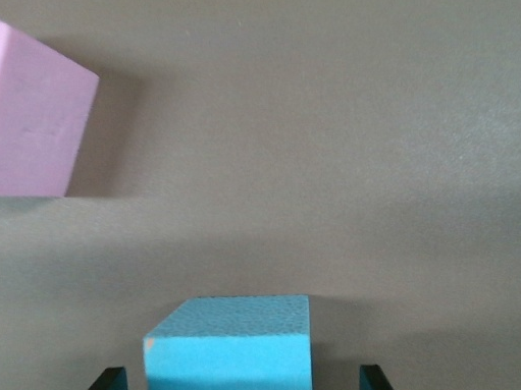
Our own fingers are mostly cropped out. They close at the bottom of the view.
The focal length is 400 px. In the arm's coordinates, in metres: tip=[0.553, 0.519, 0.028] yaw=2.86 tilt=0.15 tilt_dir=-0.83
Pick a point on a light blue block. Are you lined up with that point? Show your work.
Light blue block: at (228, 379)
Spot straight below the gripper: (244, 371)
Error right in the image ≈ 0.002 m
Error up in the image ≈ 0.013 m, ignoring height (the point only appears below the landing spot because of the viewpoint)
Image right, in the arm's axes = (cos(yaw), sin(yaw)) = (cos(2.86), sin(2.86)) = (-0.961, 0.278)
Image up, in the arm's axes = (-sin(yaw), cos(yaw)) = (-0.278, -0.961)
Move = error right × image right + error up × image up = 0.002 × (-0.961, 0.278) + 0.013 × (-0.278, -0.961) = (-0.006, -0.012) m
Target = tip + move = (0.553, 0.519) + (-0.006, -0.012) = (0.547, 0.507) m
Length of the move = √((-0.006)² + (-0.012)²) = 0.013 m
Lined up (within 0.02 m)? 0.013 < 0.02, so yes
